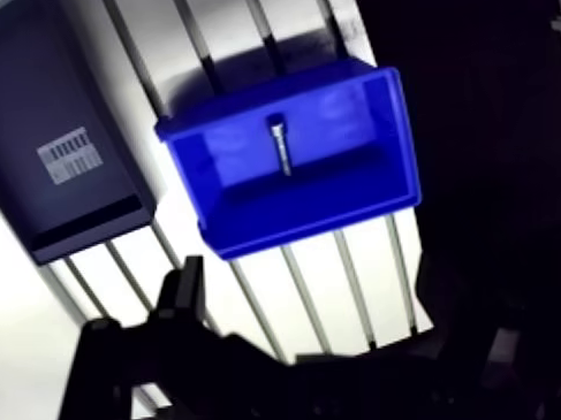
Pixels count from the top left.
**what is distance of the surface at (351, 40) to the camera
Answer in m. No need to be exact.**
The surface at (351, 40) sits about 0.32 metres away.

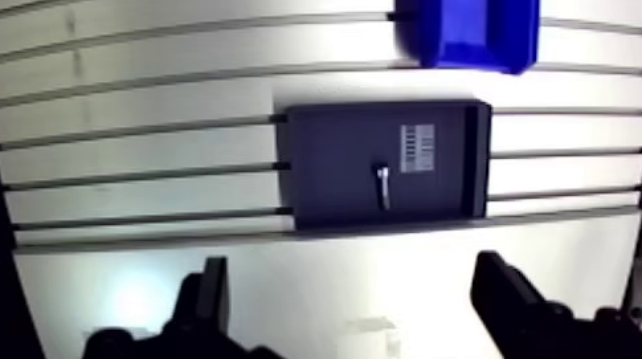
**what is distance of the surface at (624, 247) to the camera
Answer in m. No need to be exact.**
The surface at (624, 247) sits about 0.58 metres away.

